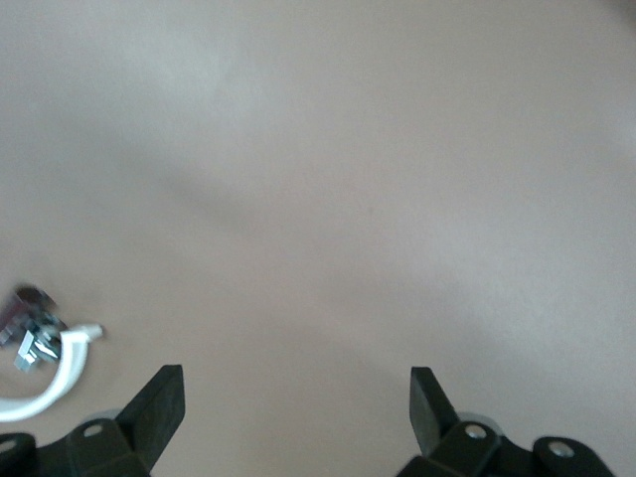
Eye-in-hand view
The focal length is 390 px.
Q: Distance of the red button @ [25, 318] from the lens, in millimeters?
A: Approximately 381 mm.
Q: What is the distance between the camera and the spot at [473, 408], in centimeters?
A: About 41.0 cm.
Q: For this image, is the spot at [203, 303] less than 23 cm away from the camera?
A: No
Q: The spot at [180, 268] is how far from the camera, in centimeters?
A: Somewhere near 39.2 cm.
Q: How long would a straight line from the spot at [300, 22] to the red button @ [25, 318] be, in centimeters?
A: Roughly 39.6 cm.
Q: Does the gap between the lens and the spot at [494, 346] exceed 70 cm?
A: No
